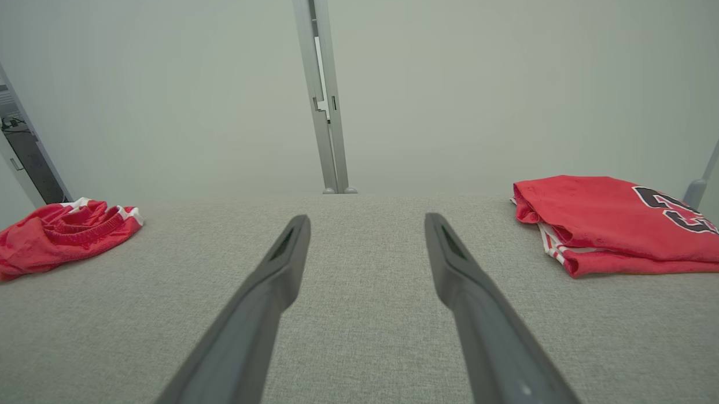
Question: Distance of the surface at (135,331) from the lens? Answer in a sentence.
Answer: The surface at (135,331) has a depth from the camera of 27.0 cm.

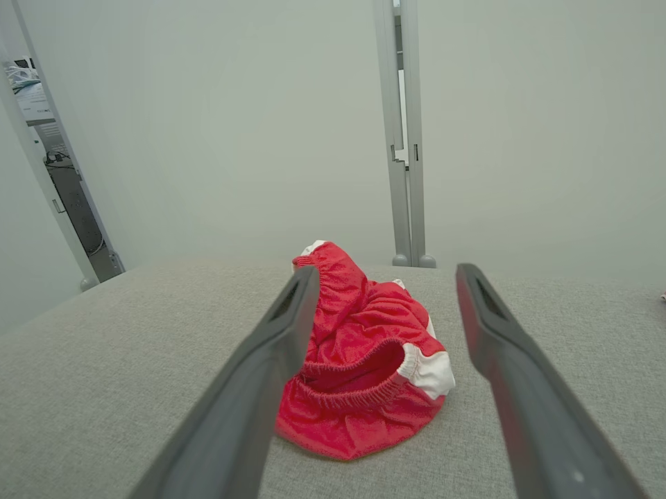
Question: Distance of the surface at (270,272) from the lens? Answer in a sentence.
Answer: The surface at (270,272) has a depth from the camera of 55.3 cm.

